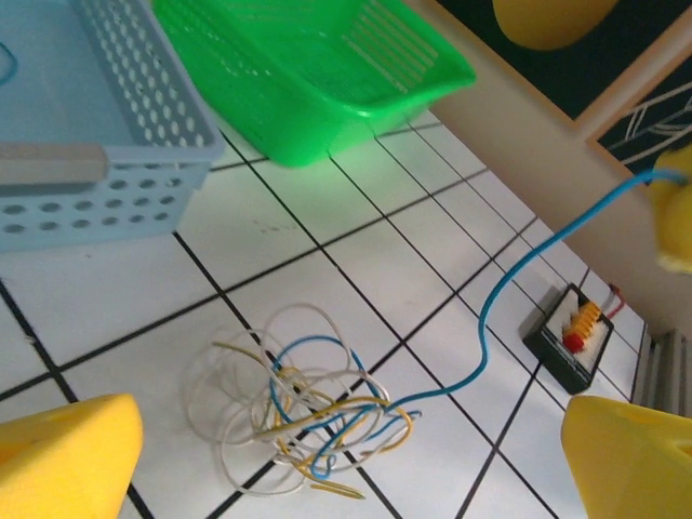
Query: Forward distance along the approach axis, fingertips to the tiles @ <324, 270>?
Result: Approximately 9.0 inches.
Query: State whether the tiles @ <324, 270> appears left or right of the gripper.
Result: Left, as far as I can tell.
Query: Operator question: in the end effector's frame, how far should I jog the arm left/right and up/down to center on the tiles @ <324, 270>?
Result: Move the gripper 0.7 inches left and 3.3 inches down.
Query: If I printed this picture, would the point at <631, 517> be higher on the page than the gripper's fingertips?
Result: No.
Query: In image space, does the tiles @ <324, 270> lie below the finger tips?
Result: No.
